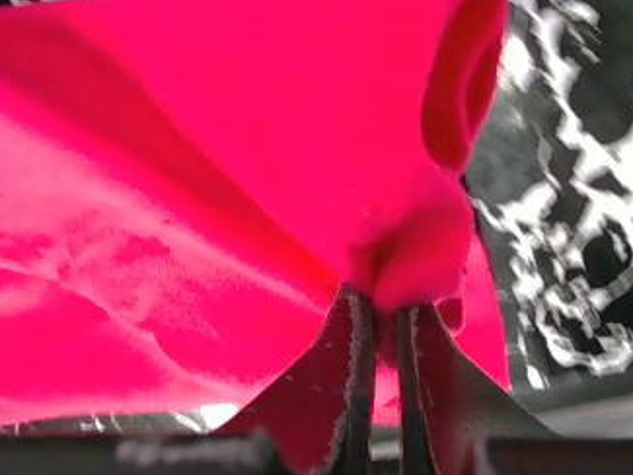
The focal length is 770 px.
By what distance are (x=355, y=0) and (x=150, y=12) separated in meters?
0.058

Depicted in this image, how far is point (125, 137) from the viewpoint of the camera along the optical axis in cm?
21.8

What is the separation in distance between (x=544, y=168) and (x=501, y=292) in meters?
0.056

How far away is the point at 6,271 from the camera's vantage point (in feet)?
0.900

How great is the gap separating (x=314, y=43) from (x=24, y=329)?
6.62 inches

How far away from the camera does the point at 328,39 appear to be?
0.186 meters

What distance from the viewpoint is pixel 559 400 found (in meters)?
0.310

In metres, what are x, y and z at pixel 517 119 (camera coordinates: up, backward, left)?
(0.037, -0.236, -0.064)

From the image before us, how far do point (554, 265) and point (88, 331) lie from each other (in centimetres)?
16.8

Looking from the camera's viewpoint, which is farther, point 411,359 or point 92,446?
point 411,359

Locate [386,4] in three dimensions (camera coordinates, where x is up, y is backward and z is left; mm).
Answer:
(56, -179, -17)

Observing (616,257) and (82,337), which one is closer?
(616,257)

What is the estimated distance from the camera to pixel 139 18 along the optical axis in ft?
0.682

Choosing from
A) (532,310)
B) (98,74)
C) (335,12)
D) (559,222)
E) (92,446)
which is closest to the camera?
(92,446)

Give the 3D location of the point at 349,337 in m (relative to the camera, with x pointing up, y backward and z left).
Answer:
(-0.015, -0.118, -0.005)

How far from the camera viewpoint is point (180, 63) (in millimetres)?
206

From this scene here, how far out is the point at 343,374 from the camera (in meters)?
0.103

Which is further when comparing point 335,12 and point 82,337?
point 82,337

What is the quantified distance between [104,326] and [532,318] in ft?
0.513

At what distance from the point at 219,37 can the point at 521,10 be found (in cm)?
8.7

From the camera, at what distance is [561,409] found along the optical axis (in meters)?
0.314

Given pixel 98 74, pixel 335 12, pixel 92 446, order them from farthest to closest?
pixel 98 74, pixel 335 12, pixel 92 446

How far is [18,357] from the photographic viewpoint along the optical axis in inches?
11.82
